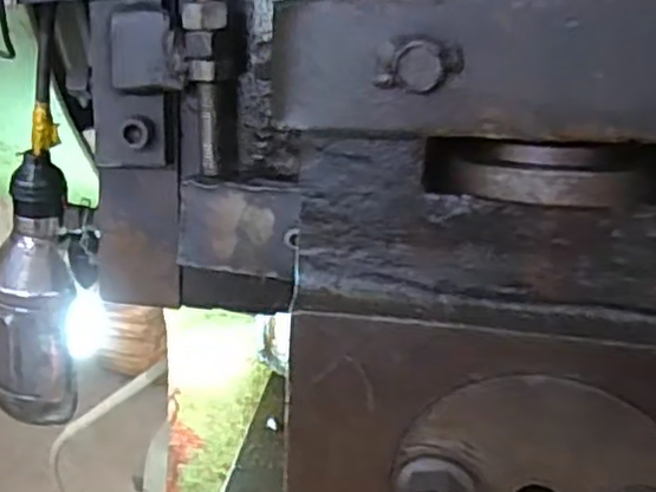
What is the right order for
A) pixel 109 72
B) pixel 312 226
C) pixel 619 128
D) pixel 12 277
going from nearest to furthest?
pixel 619 128 < pixel 312 226 < pixel 109 72 < pixel 12 277

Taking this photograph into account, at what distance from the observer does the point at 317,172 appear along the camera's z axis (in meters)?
0.35

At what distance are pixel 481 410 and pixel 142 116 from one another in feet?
0.75

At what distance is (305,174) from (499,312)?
3.86 inches

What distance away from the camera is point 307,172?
35.0cm

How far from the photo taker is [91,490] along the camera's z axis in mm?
2403

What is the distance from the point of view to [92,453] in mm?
2424

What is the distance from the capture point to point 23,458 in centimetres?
212.0

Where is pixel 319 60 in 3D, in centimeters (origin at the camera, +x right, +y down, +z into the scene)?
(-0.4, -7.4, 32.3)

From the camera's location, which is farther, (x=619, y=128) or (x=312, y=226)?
(x=312, y=226)

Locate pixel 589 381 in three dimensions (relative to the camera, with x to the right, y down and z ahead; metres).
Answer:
(0.097, 0.052, 0.342)

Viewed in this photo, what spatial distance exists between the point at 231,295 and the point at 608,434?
8.66 inches

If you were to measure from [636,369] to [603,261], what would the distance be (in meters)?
0.04

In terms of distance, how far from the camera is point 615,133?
1.051 ft

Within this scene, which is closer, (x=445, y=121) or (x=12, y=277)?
(x=445, y=121)

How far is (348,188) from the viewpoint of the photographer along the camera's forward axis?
35.0 cm

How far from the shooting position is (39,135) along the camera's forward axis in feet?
1.62

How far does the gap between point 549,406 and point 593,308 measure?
0.142 feet

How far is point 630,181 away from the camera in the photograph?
0.34m

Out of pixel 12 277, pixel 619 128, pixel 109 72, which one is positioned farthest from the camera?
pixel 12 277

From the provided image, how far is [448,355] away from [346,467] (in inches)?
2.78

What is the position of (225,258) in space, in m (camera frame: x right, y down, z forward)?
(-0.057, 0.007, 0.436)
